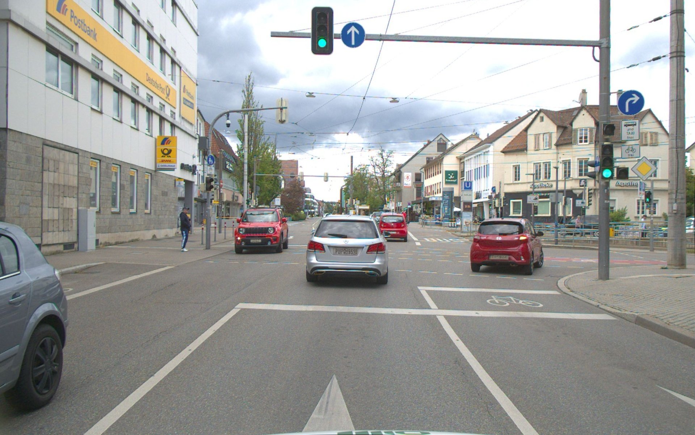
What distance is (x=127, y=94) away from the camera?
2567cm

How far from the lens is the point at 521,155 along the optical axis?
67.2m

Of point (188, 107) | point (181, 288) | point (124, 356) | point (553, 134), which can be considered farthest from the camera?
point (553, 134)

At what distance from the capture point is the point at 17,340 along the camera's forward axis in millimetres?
4032

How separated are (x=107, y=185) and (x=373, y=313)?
709 inches

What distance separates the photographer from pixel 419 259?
778 inches

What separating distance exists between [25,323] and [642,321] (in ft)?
27.2

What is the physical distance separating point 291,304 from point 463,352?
4.00 metres

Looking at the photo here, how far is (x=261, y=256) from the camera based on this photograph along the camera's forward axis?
68.2 feet

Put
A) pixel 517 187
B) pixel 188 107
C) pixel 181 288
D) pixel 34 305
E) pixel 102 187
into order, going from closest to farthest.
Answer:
pixel 34 305
pixel 181 288
pixel 102 187
pixel 188 107
pixel 517 187

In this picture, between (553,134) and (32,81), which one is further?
(553,134)

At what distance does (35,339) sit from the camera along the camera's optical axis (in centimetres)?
430

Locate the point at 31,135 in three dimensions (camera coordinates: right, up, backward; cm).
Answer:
(-964, 225, -1752)

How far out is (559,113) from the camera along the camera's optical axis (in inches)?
2551

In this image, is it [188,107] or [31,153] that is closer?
[31,153]

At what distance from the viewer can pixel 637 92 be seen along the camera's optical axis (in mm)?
14008

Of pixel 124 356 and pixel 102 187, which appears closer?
pixel 124 356

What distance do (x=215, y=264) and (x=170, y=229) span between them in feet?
56.1

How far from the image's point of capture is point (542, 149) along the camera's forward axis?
64.4m

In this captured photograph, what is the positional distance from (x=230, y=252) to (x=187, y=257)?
3.27 m

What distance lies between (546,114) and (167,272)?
5647cm

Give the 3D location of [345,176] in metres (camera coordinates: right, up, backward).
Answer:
(-0.94, 4.24, -68.81)

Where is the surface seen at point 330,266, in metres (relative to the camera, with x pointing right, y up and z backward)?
(-0.46, -1.01, -11.79)
